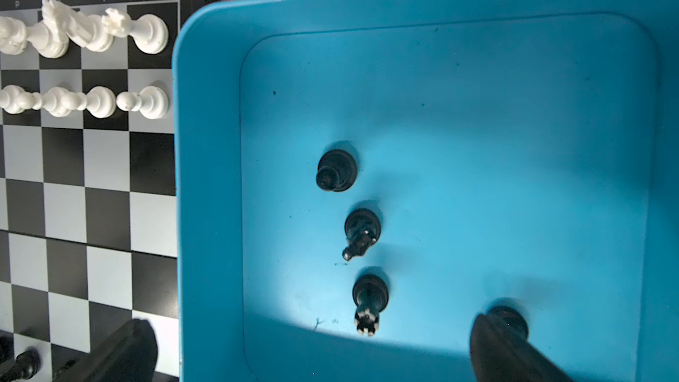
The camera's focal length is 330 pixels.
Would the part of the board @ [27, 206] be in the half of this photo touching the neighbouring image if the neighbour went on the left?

yes

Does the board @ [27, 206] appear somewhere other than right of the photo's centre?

yes

